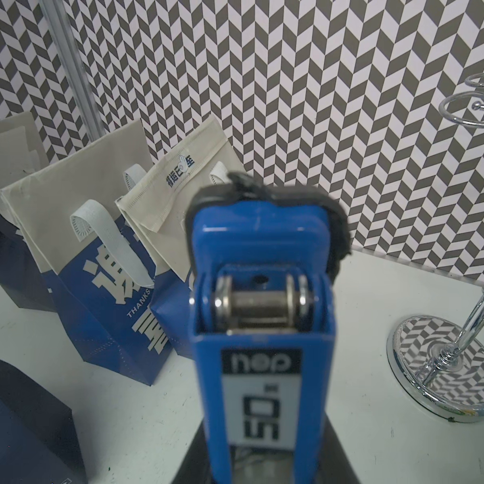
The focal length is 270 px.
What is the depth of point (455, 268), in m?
0.518
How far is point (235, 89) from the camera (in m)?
0.510
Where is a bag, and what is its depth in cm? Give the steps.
Pixel: (93, 261)
Edges: (69, 155), (166, 359)
Span in the image = sqrt((166 - 69)^2 + (359 - 155)^2) = 226 px
Actual span ≈ 26.6 cm
Depth = focal length * actual span / span in the image = 270 * 26.6 / 226 = 31.8 cm
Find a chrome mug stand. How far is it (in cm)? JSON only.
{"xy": [445, 368], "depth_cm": 37.2}
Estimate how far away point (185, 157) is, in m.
0.310
